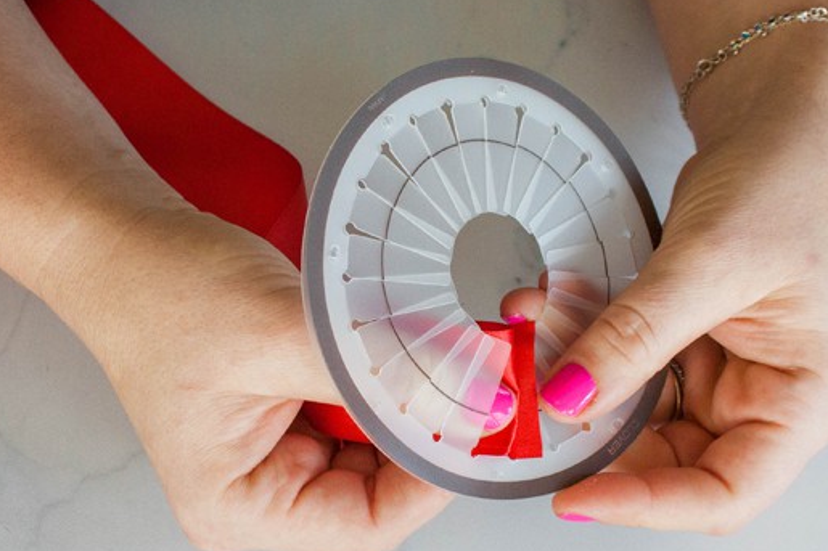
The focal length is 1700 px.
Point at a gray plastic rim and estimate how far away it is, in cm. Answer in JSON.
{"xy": [325, 318], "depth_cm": 42.4}
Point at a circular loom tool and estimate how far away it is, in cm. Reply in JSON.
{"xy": [415, 288], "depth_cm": 44.9}
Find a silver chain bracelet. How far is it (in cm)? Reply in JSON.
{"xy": [769, 29], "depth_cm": 50.5}
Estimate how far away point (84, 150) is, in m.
0.470
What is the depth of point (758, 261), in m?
0.457
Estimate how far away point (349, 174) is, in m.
0.435
